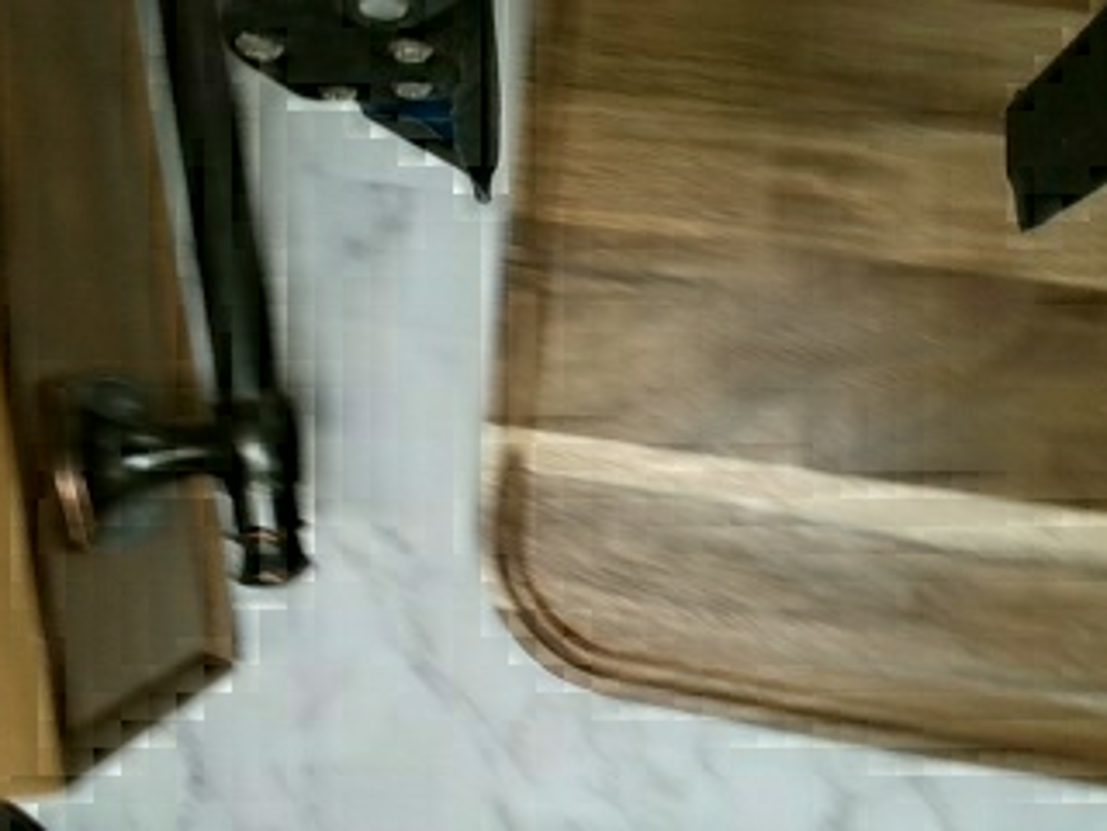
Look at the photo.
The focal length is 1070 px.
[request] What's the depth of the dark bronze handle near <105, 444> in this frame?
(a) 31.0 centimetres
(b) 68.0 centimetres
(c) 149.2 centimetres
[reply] a
